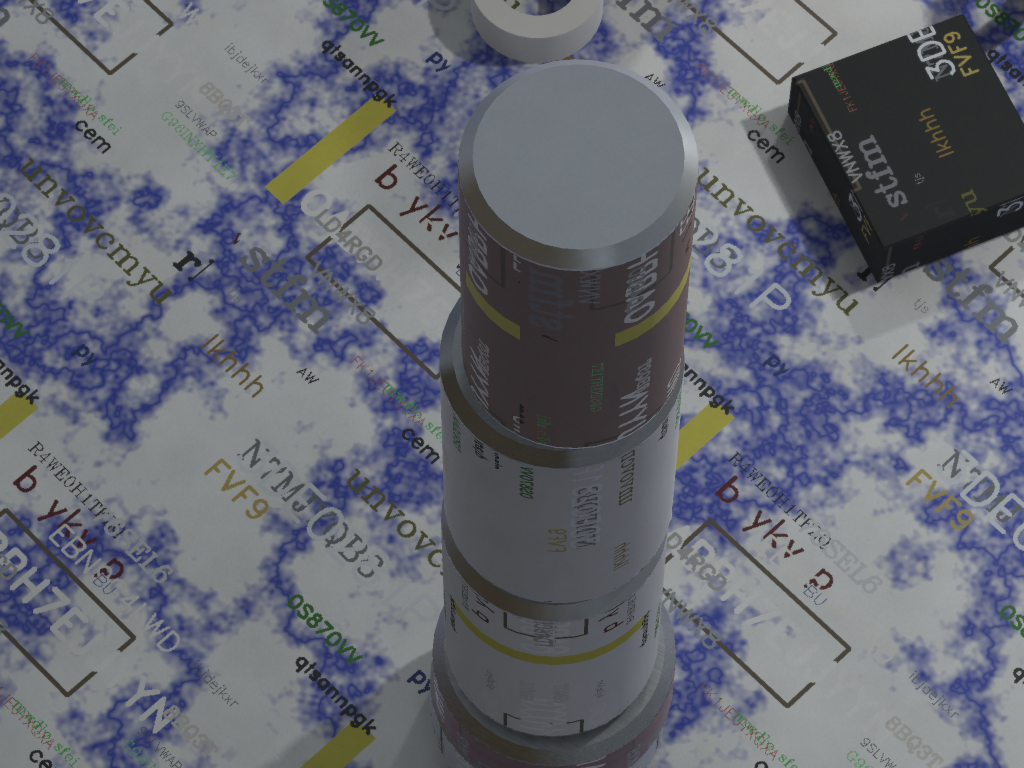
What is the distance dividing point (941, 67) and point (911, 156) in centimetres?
4.1

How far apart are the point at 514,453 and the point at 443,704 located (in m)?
0.23

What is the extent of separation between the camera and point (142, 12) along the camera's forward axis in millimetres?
1612

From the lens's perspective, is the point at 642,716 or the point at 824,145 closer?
the point at 642,716

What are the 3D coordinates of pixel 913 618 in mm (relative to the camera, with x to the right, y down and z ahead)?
(148, 86, 1498)

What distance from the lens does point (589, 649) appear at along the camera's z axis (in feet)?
4.37

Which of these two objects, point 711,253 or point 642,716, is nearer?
point 642,716

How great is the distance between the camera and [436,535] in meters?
1.51

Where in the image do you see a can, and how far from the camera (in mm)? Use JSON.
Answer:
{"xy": [575, 251], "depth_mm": 1099}

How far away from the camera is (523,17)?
158.9 centimetres

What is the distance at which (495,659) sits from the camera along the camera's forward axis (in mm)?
1350

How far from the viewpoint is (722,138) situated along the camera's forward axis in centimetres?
158.7

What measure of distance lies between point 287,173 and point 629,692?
29.5 cm

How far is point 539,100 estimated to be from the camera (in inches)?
44.07

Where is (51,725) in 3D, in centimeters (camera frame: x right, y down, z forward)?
(-16.7, 12.4, 147.9)

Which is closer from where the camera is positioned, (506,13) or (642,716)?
(642,716)

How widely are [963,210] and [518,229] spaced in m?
0.47

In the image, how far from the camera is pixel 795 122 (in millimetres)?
1586
